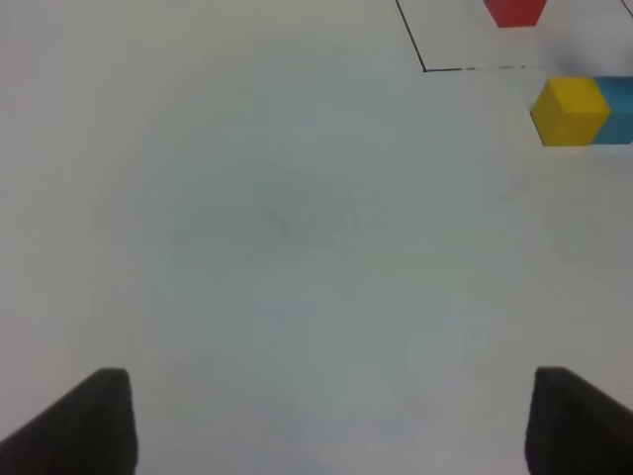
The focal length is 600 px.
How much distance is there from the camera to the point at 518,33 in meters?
0.599

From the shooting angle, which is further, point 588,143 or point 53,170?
point 588,143

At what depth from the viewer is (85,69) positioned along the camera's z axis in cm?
50.0

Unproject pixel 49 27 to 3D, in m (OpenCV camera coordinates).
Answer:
(-0.239, -0.188, 0.532)

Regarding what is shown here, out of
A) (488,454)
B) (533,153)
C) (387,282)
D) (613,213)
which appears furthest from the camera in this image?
(533,153)

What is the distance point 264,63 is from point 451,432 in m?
0.348

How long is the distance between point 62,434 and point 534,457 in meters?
0.075

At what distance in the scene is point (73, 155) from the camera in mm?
438

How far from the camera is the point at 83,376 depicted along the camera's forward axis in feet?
1.093

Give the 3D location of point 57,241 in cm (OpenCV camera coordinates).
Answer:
(-17.0, 0.1, 38.9)

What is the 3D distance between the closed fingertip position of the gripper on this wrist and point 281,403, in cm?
22.2

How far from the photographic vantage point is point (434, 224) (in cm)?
43.1

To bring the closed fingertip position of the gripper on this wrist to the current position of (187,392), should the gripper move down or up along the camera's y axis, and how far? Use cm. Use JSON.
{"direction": "down", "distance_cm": 5.4}

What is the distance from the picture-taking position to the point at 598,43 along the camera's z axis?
602 millimetres

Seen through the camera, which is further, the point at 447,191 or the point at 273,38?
the point at 273,38

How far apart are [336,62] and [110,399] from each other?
0.480 metres

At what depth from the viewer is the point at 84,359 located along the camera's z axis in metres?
0.341

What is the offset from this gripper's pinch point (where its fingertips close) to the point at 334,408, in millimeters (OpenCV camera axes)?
(4, 64, 213)

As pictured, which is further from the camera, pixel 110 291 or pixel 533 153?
pixel 533 153

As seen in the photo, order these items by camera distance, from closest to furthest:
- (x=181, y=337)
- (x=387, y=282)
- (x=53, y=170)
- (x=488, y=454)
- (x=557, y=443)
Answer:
(x=557, y=443)
(x=488, y=454)
(x=181, y=337)
(x=387, y=282)
(x=53, y=170)

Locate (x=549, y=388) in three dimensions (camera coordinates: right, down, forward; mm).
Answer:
(40, 26, 107)

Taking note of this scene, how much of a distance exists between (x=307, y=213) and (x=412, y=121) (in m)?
0.139

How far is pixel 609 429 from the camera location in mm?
93

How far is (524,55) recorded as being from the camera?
0.575 m

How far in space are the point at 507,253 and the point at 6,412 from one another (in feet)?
1.060

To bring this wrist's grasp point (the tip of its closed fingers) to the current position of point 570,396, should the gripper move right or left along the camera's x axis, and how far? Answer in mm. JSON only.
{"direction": "right", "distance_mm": 38}

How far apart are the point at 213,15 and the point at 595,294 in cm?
41.1
